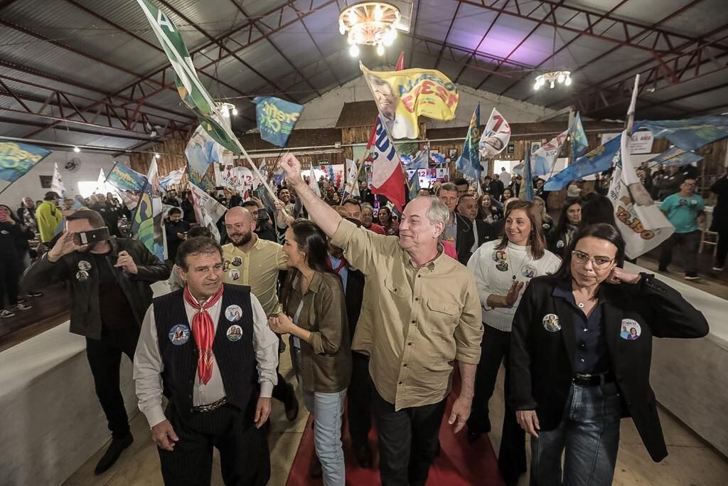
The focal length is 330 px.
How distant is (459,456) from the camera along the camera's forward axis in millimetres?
2732

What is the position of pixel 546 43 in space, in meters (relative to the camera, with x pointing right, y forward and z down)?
(6.37, 11.57, -6.96)

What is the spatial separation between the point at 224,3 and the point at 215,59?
2998mm

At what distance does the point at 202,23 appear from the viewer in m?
9.89

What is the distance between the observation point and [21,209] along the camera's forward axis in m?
8.76

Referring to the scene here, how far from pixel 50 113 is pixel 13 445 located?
1432cm

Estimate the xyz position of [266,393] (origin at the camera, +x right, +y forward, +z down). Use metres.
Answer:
(-0.59, 2.02, 0.91)

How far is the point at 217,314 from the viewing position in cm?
186

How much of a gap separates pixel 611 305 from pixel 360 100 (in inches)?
802

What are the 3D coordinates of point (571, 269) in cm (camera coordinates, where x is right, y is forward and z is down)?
(111, 176, 14)

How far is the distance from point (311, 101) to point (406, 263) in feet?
68.5

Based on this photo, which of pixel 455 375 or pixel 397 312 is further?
pixel 455 375

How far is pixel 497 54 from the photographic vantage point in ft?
45.1

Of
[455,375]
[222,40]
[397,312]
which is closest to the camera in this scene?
[397,312]

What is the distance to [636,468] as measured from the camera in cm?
254

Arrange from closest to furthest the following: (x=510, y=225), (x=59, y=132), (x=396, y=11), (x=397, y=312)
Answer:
(x=397, y=312) → (x=510, y=225) → (x=396, y=11) → (x=59, y=132)

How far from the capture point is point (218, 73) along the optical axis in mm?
13172

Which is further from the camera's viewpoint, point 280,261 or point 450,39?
point 450,39

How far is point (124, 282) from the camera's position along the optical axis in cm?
258

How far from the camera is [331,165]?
1828 cm

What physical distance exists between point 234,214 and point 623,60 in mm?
14280

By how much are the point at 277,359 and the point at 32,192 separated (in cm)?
1838

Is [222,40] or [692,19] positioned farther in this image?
[222,40]
